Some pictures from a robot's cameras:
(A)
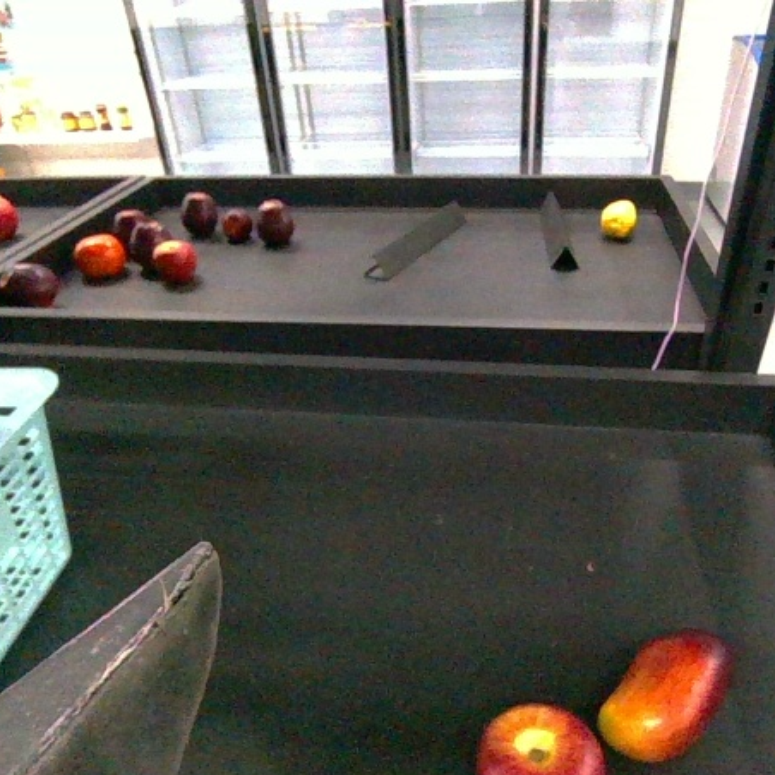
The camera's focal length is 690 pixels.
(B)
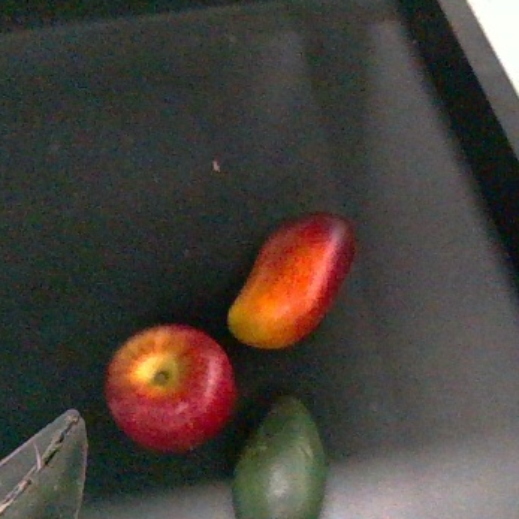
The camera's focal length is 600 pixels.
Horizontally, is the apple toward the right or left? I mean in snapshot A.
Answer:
Right.
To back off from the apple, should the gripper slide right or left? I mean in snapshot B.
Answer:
Right.
